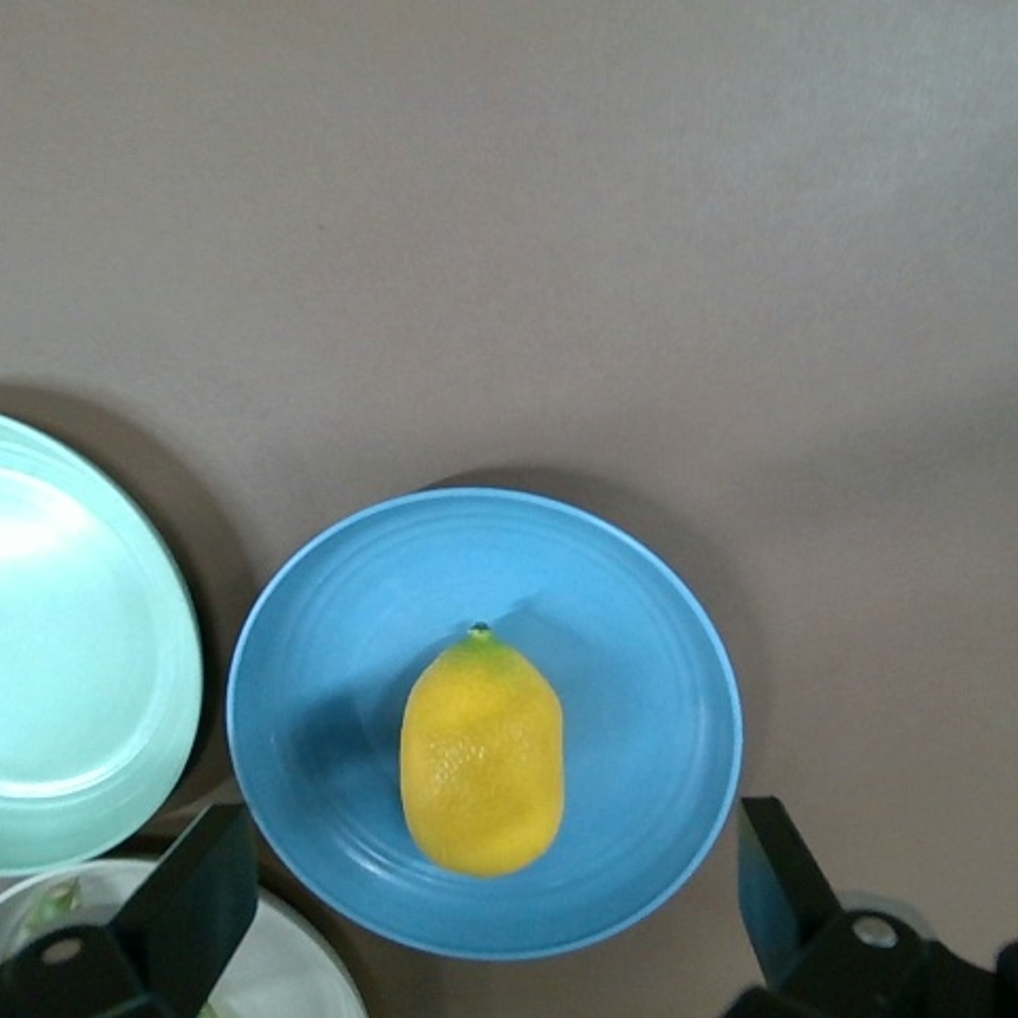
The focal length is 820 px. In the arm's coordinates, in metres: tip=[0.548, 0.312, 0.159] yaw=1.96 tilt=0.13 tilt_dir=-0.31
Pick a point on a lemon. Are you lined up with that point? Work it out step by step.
Lemon: pixel (484, 760)
Where the gripper would land: (554, 583)
Gap right in the image ≈ -0.020 m
Gap up in the image ≈ -0.046 m
Image right, in the arm's axes = (cos(yaw), sin(yaw)) = (cos(1.96), sin(1.96)) = (-0.379, 0.925)
Image up, in the arm's axes = (-sin(yaw), cos(yaw)) = (-0.925, -0.379)
Move = gap right · image right + gap up · image up = -0.020 · (-0.379, 0.925) + (-0.046) · (-0.925, -0.379) = (0.050, -0.001) m
Target = tip + move = (0.548, 0.312) + (0.050, -0.001) = (0.598, 0.311) m
Distance to move = √(0.050² + (-0.001)²) = 0.050 m
Lined up (within 0.02 m)? 0.050 ≥ 0.02, so no
